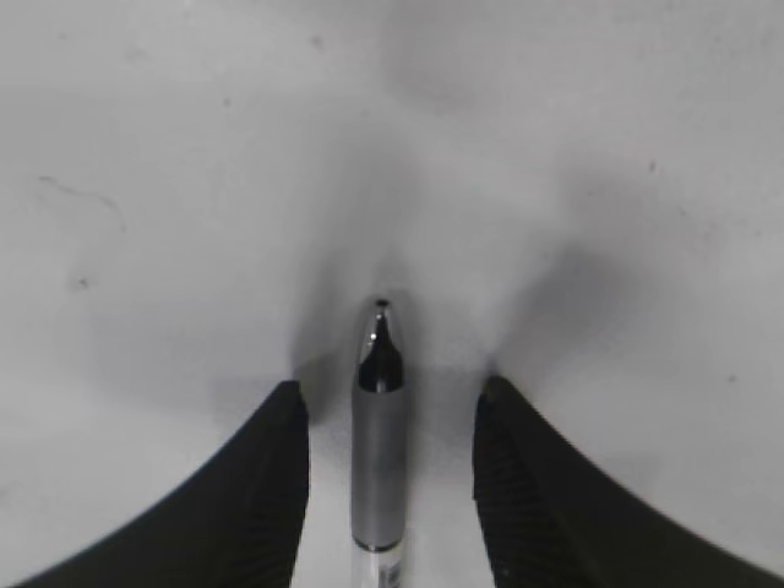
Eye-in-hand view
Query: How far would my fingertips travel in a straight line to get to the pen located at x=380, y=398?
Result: 0.9 cm.
